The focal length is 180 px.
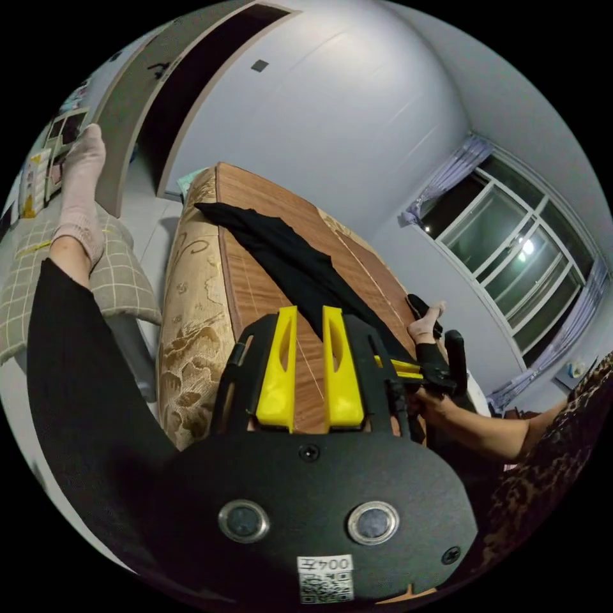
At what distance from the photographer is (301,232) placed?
83.7 cm

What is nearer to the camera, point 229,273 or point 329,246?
point 229,273

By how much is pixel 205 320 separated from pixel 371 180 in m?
2.851

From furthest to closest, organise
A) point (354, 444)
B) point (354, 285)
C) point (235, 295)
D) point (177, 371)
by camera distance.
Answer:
1. point (354, 285)
2. point (235, 295)
3. point (177, 371)
4. point (354, 444)

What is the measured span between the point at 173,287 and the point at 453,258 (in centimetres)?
312.8

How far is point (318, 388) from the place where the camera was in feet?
1.081

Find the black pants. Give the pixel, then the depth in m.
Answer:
(281, 255), 0.534 m

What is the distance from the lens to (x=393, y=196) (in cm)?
246.3

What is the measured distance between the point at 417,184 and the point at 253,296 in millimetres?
3572

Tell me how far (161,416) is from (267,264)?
0.422 meters

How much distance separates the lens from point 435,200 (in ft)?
7.513

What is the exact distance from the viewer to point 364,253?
4.896 ft

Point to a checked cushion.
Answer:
(121, 281)

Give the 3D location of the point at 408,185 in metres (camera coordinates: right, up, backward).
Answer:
(1.698, 2.129, -2.319)

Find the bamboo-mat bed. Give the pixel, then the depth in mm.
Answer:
(255, 300), 372 mm

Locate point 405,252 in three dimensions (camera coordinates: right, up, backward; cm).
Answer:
(161.0, 97.7, -263.8)

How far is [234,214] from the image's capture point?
0.495 m

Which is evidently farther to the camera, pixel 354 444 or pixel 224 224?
pixel 224 224

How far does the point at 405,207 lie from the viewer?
2.605 metres

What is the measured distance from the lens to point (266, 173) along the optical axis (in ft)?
5.278
